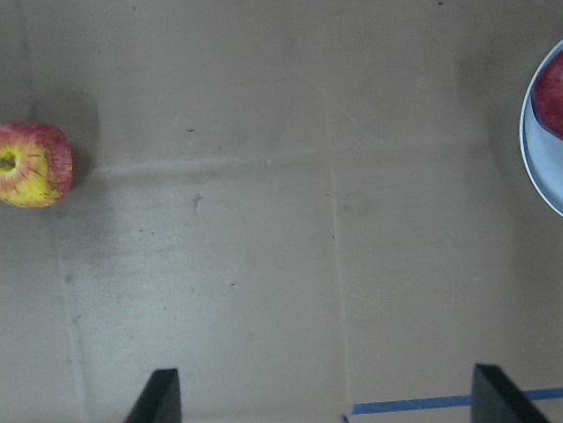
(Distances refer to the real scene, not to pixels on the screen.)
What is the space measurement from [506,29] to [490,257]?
0.198 metres

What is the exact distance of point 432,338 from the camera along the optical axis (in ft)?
1.424

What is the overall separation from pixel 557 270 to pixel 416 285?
12.7cm

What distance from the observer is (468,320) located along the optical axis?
431mm

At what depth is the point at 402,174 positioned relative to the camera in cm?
41.6

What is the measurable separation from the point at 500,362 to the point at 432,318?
7.7 cm

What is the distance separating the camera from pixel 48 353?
44.5 cm

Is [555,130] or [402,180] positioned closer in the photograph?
[555,130]

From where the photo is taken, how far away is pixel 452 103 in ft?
1.334

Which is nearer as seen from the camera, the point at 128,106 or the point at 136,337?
the point at 128,106

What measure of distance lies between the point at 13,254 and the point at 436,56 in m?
0.412

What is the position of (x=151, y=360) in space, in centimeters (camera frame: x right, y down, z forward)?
(-12.0, 13.7, 44.3)

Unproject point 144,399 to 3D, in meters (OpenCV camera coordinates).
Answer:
(-0.036, 0.049, 0.126)

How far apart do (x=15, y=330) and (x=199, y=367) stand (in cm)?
17.2

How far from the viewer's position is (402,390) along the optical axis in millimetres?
441

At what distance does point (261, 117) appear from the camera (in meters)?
0.412

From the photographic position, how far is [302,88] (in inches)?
16.07

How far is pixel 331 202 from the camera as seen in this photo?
0.420m

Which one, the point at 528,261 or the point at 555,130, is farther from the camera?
the point at 528,261

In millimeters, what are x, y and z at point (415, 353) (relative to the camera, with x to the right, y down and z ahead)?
(122, 130, 436)

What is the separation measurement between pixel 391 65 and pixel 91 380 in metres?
0.392
